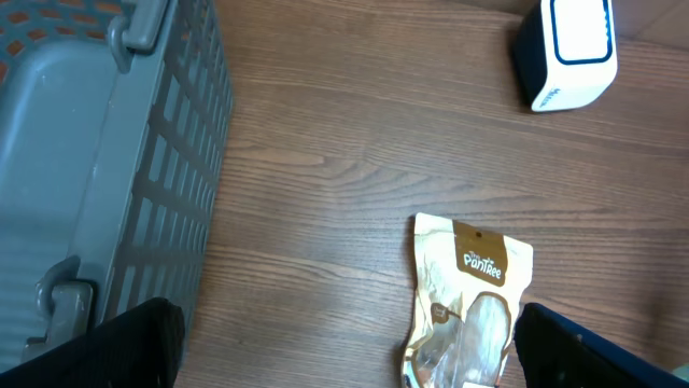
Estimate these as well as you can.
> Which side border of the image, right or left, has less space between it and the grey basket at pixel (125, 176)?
left
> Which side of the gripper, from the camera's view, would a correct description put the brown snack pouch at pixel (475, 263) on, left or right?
right
